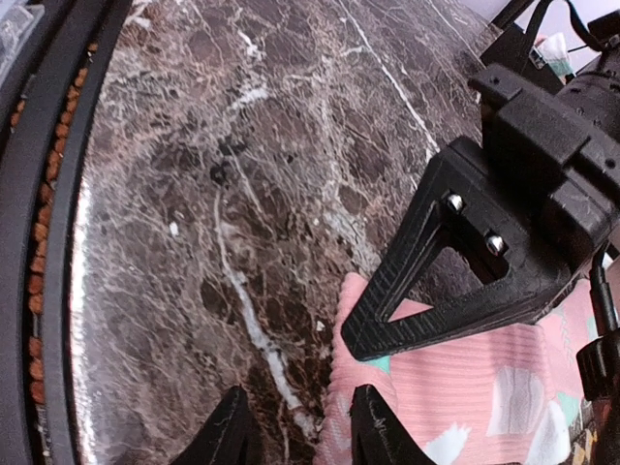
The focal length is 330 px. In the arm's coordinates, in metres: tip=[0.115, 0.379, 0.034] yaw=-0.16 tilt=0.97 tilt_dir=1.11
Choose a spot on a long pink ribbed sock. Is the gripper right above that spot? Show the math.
Long pink ribbed sock: at (489, 397)
Spot straight below the gripper: (275, 398)
Gap right in the picture: about 0.115 m
Gap up in the picture: about -0.010 m
Picture right, in the arm's axes = (cos(yaw), sin(yaw)) = (cos(-0.16), sin(-0.16)) = (0.987, -0.159)
Picture up, in the arm's axes = (-sin(yaw), cos(yaw)) = (0.159, 0.987)
Move = gap right * picture right + gap up * picture up = 0.115 * (0.987, -0.159) + (-0.010) * (0.159, 0.987) = (0.112, -0.028) m
Target = tip + move = (0.115, 0.379) + (0.112, -0.028) = (0.227, 0.351) m
Length of the move = sqrt(0.112^2 + (-0.028)^2) = 0.115 m
Lined up (within 0.02 m)? 0.115 >= 0.02, so no
